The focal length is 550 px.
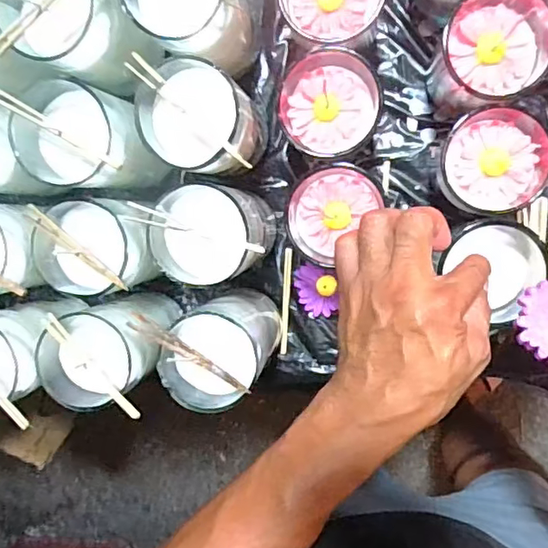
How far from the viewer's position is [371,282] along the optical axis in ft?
1.070

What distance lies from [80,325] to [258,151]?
198 mm

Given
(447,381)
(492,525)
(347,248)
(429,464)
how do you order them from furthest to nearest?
(429,464)
(492,525)
(347,248)
(447,381)

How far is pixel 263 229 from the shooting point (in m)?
0.465

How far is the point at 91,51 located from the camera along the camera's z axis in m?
0.382

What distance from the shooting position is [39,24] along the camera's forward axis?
372 millimetres

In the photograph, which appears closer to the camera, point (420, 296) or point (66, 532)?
point (420, 296)

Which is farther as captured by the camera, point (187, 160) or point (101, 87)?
point (101, 87)

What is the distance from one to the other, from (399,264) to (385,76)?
0.201 metres

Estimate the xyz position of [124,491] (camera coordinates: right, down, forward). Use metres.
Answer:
(-0.362, 0.526, 1.319)

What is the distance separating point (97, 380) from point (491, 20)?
0.364 meters

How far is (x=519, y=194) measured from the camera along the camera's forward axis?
374mm

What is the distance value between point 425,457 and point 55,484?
0.861 m

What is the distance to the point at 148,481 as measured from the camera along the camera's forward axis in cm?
131.8

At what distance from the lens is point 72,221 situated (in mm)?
395

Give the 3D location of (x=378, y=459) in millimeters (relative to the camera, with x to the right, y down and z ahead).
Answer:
(62, 110, 320)

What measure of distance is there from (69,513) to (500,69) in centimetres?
135.0

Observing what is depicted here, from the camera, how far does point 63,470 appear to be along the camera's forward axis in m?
1.296

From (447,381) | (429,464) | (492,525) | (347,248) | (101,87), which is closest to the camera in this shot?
(447,381)

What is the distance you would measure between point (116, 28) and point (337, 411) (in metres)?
0.294

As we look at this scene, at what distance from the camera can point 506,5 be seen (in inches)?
14.11

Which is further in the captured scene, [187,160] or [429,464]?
[429,464]

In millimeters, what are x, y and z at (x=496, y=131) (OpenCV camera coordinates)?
(152, -97, 370)
